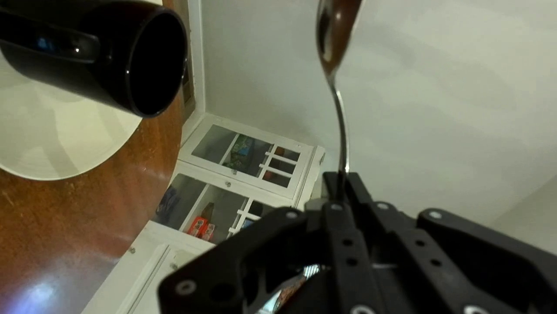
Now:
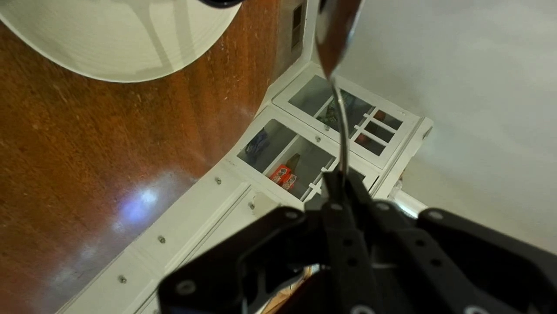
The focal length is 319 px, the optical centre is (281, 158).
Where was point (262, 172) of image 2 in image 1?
[178, 229]
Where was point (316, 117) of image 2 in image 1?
[221, 163]
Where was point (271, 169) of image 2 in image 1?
[187, 224]
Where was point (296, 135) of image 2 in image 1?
[205, 185]
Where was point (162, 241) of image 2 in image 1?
out of view
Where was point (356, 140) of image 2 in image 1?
[263, 178]
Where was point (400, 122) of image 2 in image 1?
[298, 153]
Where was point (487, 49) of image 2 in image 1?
[349, 85]
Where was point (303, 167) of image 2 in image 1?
[219, 214]
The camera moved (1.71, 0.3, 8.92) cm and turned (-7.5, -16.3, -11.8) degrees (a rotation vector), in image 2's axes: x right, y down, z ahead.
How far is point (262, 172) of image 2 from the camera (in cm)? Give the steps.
Same point in image 1: (178, 229)
Lens distortion: small
Corrected for the turn = (178, 229) rotated by (7.5, 16.3, 11.8) degrees = (265, 172)
Shift in x = 265 - 262 = 3 px, too small to triangulate
Depth by eye: about 208.9 cm
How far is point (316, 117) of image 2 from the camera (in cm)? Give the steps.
Same point in image 1: (221, 163)
Lens distortion: small
Corrected for the turn = (221, 163) rotated by (7.5, 16.3, 11.8) degrees = (317, 118)
Shift in x = 317 - 316 = 1 px, too small to triangulate
Depth by eye: about 223.2 cm
